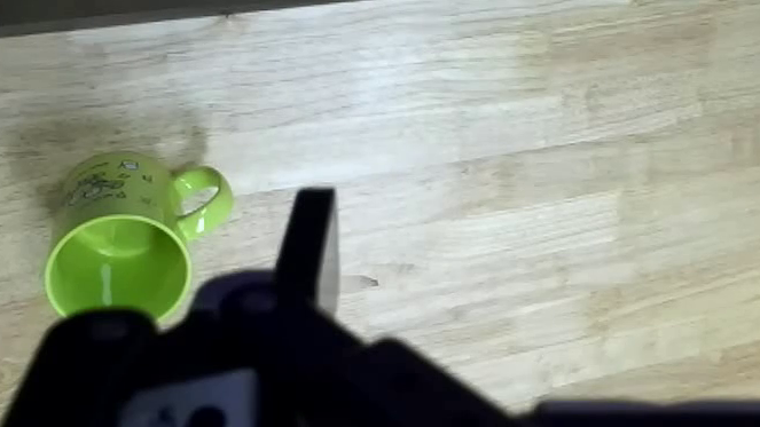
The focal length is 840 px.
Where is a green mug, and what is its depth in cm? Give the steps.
Position in the image: (117, 263)
Edges: (53, 225), (188, 252)
Size in pixels = sqrt((188 - 53)^2 + (252 - 225)^2) = 138 px
Real size ≈ 9.1 cm
Distance from the camera = focal length * real size / size in pixels = 840 * 9.1 / 138 = 55.4 cm
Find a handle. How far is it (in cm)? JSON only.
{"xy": [200, 178], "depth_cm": 58.2}
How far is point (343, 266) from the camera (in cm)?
67.2
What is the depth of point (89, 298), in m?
0.55
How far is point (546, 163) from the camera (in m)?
0.69
